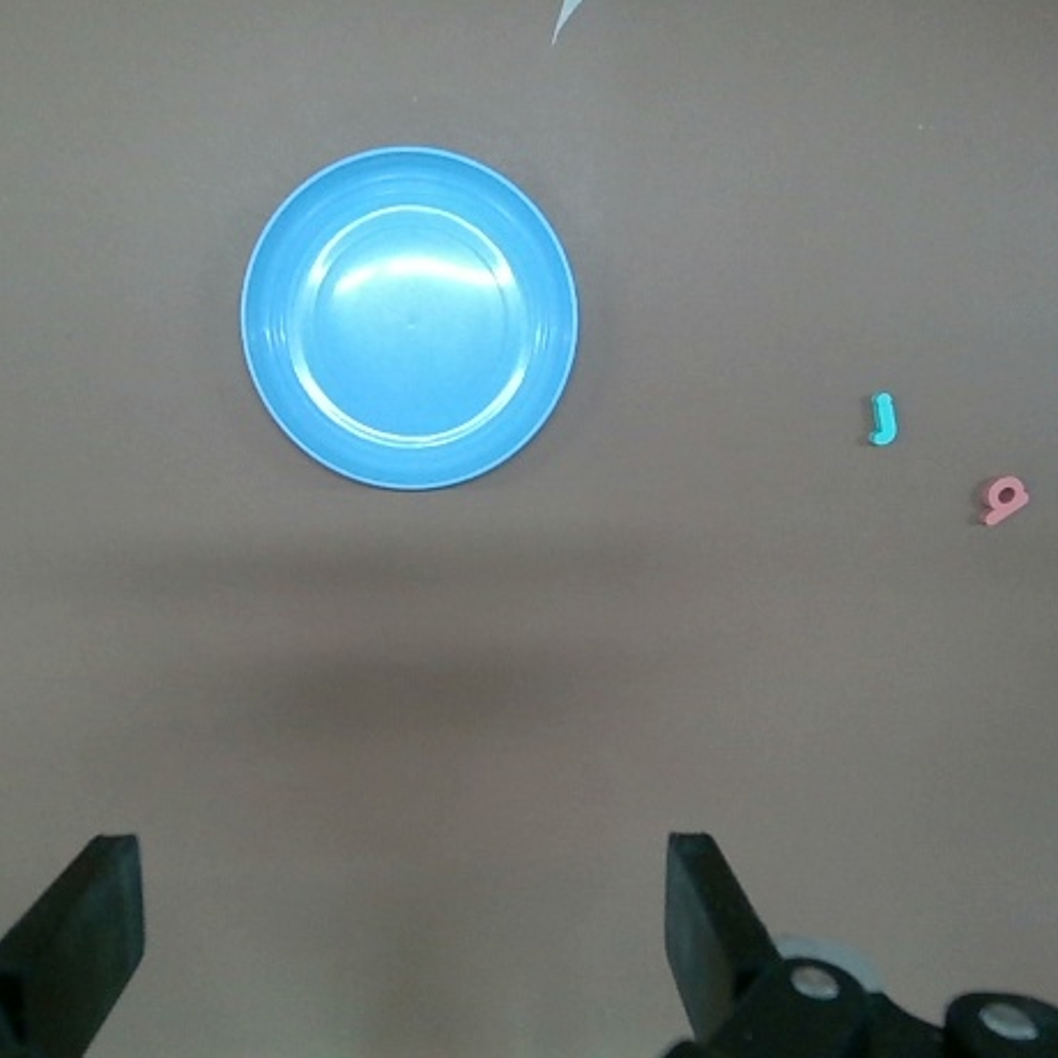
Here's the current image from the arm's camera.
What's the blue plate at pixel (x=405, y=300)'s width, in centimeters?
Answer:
Roughly 19.6 centimeters
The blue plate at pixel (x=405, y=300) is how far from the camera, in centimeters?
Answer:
Roughly 53.8 centimeters
